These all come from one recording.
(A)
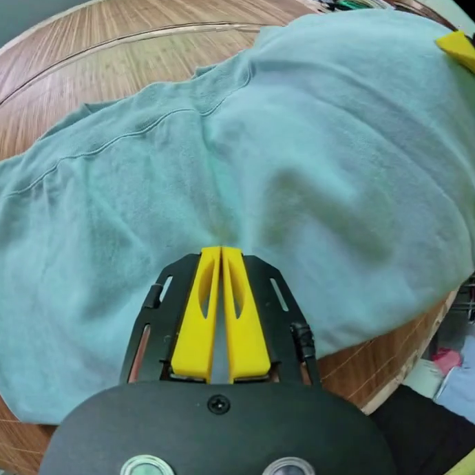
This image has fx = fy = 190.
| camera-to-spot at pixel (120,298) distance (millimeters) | 135 |
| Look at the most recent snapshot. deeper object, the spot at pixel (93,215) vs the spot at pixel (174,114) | spot at pixel (174,114) |
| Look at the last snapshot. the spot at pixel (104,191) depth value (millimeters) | 151 |
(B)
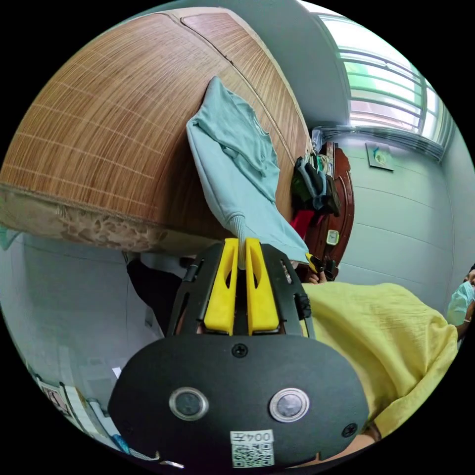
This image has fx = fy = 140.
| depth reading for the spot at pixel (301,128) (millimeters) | 1091 |
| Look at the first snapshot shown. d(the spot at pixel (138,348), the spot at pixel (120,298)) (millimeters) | 94 |
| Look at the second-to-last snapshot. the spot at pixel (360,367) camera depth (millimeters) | 204 |
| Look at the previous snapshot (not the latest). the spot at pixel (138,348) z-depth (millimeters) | 61 |
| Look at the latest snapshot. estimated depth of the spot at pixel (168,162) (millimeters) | 292 |
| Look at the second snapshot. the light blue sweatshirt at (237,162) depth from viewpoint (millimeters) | 376 |
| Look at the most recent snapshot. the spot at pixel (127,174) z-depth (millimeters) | 222 |
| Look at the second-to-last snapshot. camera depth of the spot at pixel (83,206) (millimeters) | 141 |
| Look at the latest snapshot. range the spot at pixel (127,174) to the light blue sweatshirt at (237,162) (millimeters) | 296 |
